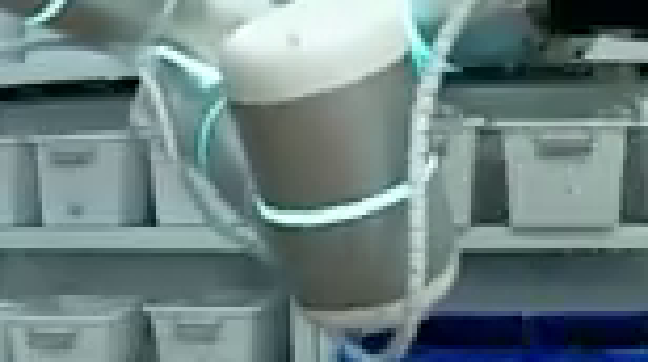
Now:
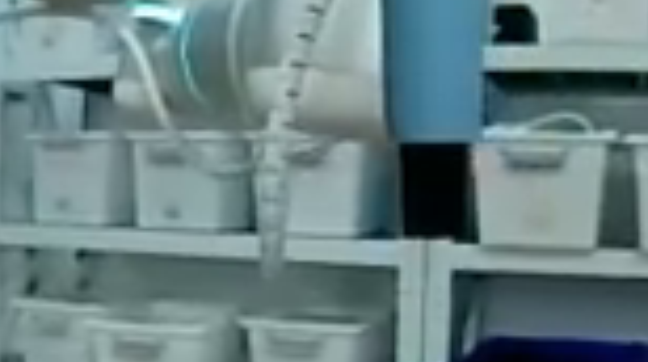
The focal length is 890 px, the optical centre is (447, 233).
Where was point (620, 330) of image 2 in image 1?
[498, 302]
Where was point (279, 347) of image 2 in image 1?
[183, 331]
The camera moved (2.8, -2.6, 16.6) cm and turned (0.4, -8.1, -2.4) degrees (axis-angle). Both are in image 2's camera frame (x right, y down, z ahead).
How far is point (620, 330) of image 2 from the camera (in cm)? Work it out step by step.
Match in image 1: (498, 302)
Lens distortion: small
Without the rotation = (498, 302) rotated by (-0.4, 8.1, 2.4) degrees = (623, 314)
Shift in y = 314 - 330 = -16 px
Pixels from centre = 314 - 233 = 81 px
Depth = (focal length * move down - pixels from centre * move ahead) / shift = (890 * (-2.6) - 81 * 16.6) / (-16) = (-2314 - 1344.6) / (-16) = -3658.6 / (-16) = 228.7 cm
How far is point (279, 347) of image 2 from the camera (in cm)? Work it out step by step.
Match in image 1: (183, 331)
Lens distortion: too large to triangulate
Depth by eye: about 196.1 cm
